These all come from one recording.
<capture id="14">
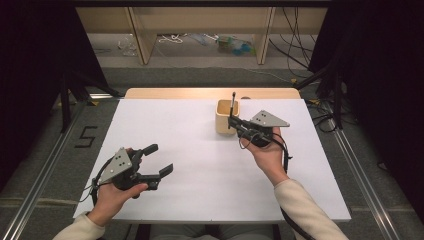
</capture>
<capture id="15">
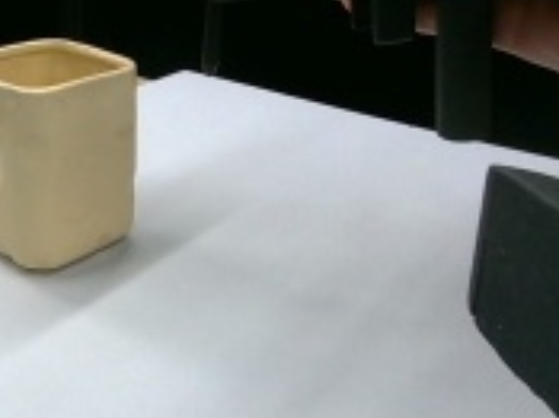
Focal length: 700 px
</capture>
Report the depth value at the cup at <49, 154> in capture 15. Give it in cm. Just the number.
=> 33.2
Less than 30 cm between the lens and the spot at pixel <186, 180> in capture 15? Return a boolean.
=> False
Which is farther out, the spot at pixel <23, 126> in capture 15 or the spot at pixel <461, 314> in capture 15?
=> spot at pixel <461, 314> in capture 15
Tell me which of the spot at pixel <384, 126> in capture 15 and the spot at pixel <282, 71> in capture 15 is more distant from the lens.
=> spot at pixel <282, 71> in capture 15
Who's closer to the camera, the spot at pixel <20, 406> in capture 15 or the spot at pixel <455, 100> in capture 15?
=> spot at pixel <20, 406> in capture 15
